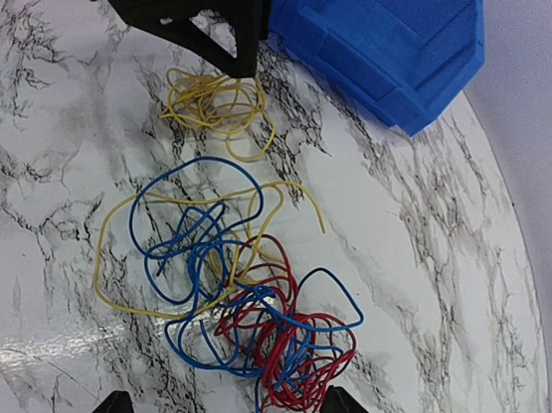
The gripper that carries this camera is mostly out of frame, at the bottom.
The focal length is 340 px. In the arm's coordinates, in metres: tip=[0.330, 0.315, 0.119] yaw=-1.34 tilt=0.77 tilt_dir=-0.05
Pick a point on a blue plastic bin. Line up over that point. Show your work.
Blue plastic bin: pixel (403, 55)
Spot straight below the gripper: (182, 371)
Gap right in the picture: about 0.245 m
Gap up in the picture: about 0.317 m
Picture right, in the arm's axes = (cos(yaw), sin(yaw)) = (cos(-1.34), sin(-1.34)) = (0.229, -0.973)
Picture up, in the arm's axes = (-sin(yaw), cos(yaw)) = (0.973, 0.229)
Move = gap right * picture right + gap up * picture up = 0.245 * (0.229, -0.973) + 0.317 * (0.973, 0.229) = (0.365, -0.166) m
Goal = tip + move = (0.330, 0.315) + (0.365, -0.166) = (0.695, 0.149) m
Distance to move = sqrt(0.365^2 + (-0.166)^2) = 0.401 m
Lined up already (within 0.02 m)? 0.401 >= 0.02, so no
